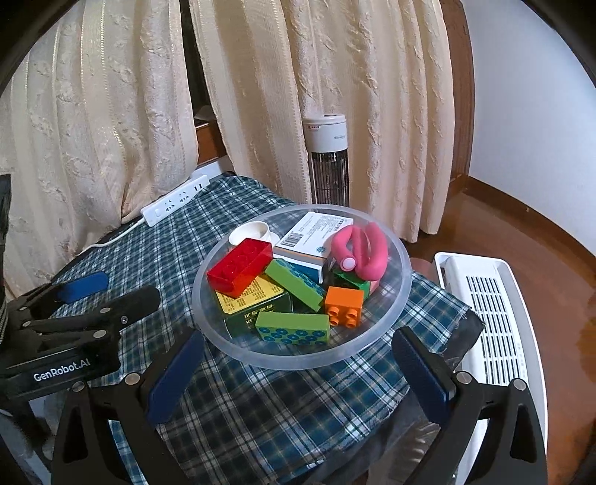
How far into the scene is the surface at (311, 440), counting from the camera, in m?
About 0.130 metres.

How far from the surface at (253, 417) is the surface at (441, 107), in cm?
About 134.1 centimetres.

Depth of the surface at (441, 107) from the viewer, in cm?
About 79.5 centimetres.

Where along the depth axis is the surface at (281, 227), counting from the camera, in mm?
About 317 millimetres.

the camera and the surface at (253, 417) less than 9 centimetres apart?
Nope.

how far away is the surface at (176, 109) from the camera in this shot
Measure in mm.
About 354 millimetres.

